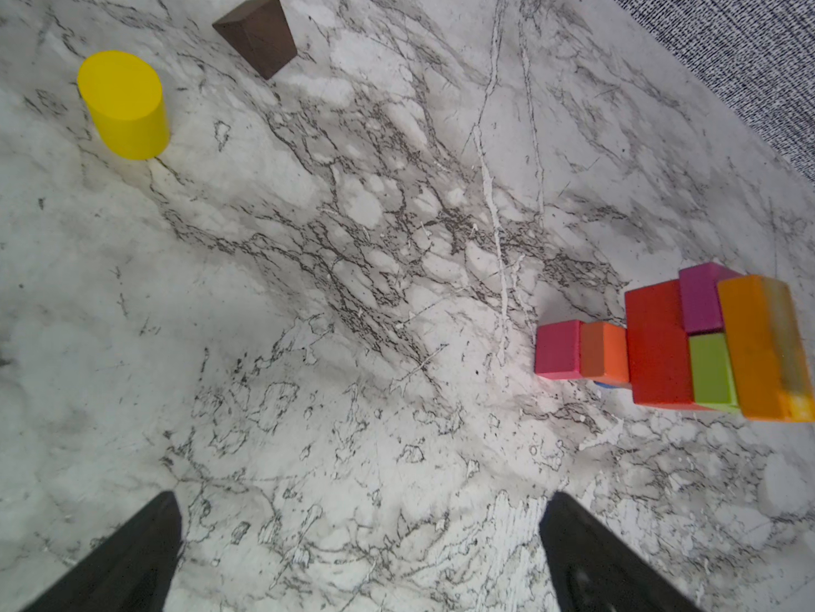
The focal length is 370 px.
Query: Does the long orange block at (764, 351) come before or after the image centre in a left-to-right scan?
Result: After
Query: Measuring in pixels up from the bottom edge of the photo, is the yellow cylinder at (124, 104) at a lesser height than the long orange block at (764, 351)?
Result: No
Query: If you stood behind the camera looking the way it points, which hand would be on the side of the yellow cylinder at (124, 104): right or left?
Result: Left
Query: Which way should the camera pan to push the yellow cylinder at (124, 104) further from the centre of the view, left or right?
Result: Right
